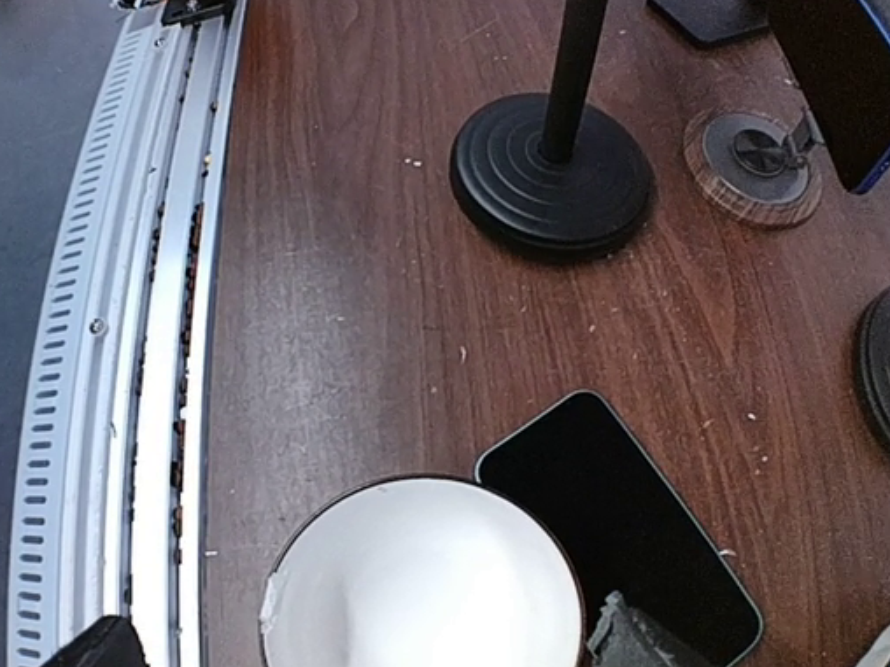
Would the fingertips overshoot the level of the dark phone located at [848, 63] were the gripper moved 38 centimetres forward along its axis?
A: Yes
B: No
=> A
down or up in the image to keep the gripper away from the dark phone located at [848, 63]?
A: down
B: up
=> A
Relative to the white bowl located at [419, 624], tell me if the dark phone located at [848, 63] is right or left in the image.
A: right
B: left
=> A
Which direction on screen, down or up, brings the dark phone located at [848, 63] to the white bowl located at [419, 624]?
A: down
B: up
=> A
